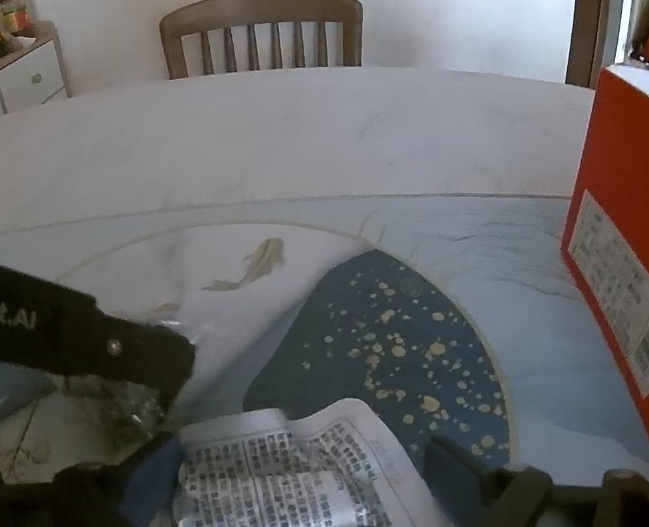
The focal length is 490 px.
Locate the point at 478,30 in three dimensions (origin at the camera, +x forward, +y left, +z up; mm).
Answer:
(1040, -361, 559)

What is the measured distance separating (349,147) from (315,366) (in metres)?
0.199

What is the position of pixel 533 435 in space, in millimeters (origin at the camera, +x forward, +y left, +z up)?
(160, -77, -60)

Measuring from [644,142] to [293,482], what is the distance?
17.6cm

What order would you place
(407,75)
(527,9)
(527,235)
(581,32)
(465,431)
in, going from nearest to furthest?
(465,431) < (527,235) < (407,75) < (527,9) < (581,32)

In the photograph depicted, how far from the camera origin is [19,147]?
0.402m

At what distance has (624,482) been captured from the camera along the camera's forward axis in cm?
7.4

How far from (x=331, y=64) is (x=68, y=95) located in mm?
638

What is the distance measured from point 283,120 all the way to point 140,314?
22.8 cm

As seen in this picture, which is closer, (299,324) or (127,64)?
(299,324)

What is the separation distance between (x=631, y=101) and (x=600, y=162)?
37 millimetres

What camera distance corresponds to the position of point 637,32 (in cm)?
210.0

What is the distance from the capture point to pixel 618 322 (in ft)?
0.602

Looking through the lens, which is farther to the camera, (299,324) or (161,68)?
(161,68)

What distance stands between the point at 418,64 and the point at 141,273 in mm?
1024

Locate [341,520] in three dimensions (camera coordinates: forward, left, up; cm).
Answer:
(12.0, -0.5, -6.8)

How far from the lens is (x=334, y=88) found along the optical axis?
44.7 centimetres

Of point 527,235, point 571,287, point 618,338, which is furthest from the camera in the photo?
point 527,235

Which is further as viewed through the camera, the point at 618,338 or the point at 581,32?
the point at 581,32

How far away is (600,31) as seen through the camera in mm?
2320

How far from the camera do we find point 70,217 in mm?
296

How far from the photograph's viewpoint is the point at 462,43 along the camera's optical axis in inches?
41.73

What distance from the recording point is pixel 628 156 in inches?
6.78
